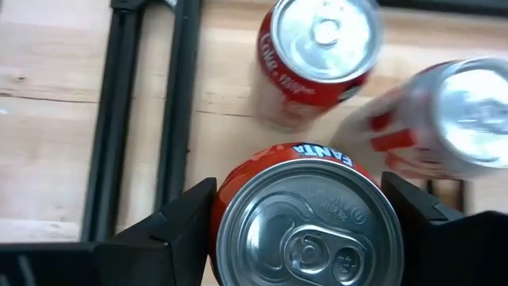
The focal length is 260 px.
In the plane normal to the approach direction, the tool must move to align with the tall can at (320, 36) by 2.1 cm to the right and 6.2 cm up.
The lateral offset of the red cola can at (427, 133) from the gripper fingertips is 7.3 cm to the right.
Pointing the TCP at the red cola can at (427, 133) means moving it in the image up.
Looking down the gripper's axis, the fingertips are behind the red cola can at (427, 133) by 2.2 cm.
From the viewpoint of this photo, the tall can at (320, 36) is 12.2 cm away.
